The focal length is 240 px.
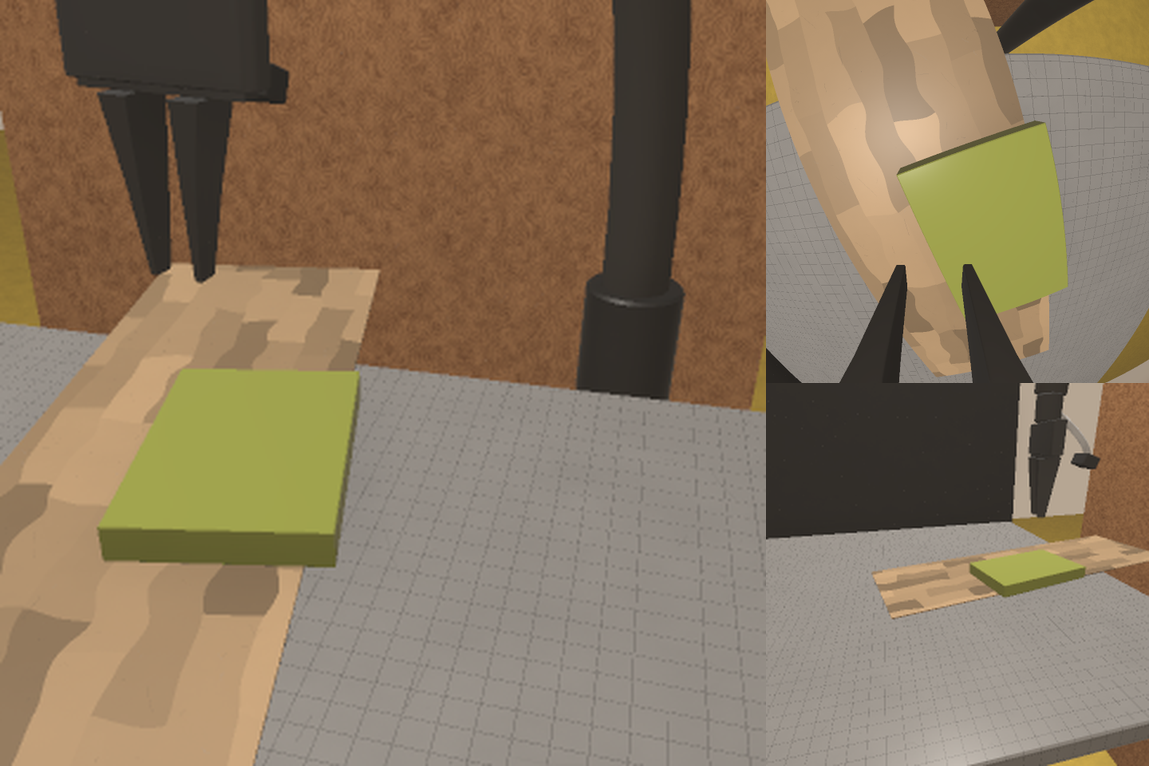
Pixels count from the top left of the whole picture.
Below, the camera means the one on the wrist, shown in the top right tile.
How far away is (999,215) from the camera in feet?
0.704

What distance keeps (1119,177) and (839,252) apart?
1.145 ft

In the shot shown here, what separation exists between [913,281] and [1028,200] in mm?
163

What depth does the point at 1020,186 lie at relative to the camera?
0.677 feet

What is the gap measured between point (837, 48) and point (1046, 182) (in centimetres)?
23.0

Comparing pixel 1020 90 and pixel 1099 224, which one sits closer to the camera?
pixel 1020 90

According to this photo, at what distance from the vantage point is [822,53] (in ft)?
0.556

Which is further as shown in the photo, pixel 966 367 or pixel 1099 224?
pixel 966 367

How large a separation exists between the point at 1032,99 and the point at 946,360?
410mm

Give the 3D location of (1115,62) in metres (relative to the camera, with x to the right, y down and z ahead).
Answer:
(0.180, -0.141, 0.196)

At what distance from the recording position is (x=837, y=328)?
0.974ft

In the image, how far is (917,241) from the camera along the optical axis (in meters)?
0.246

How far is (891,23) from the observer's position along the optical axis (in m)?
0.168

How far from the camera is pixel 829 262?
250mm

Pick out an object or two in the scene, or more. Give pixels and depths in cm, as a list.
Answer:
- box (993, 215): 21.4 cm

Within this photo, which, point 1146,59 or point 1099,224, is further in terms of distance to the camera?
point 1146,59

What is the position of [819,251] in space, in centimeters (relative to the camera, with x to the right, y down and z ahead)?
(-16.6, 7.4, 24.4)

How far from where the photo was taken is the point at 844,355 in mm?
328
